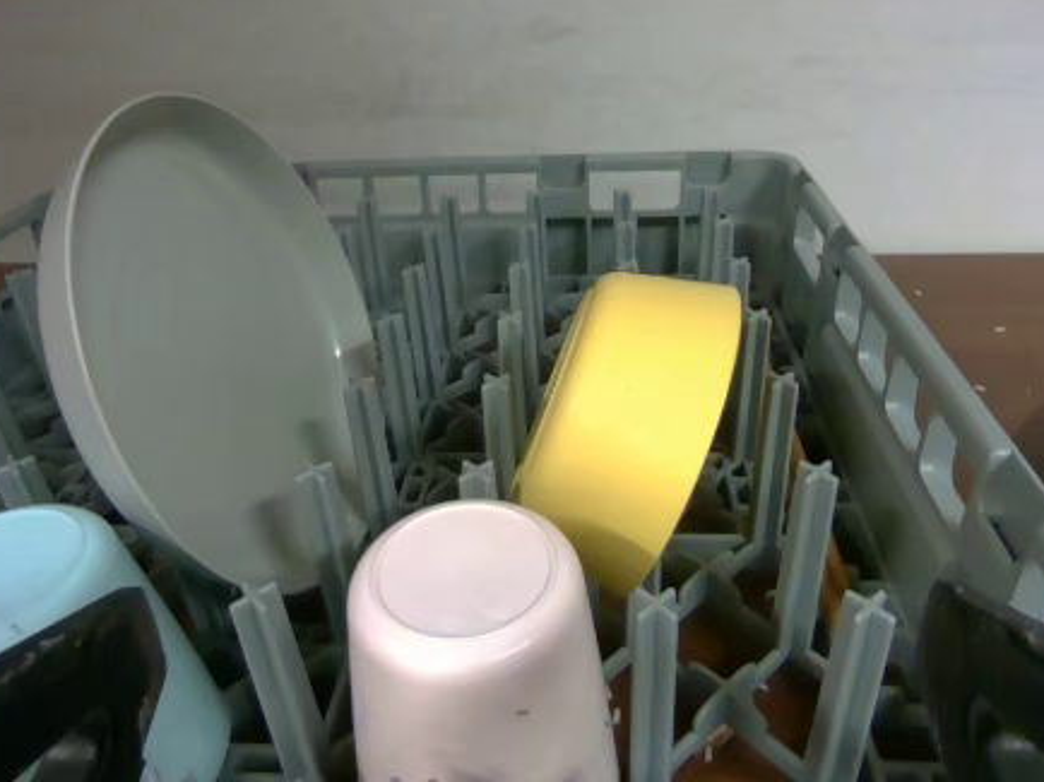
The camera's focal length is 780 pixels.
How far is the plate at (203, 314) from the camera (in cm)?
26.0
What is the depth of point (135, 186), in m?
0.256
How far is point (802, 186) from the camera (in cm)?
44.8
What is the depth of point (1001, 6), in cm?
52.0
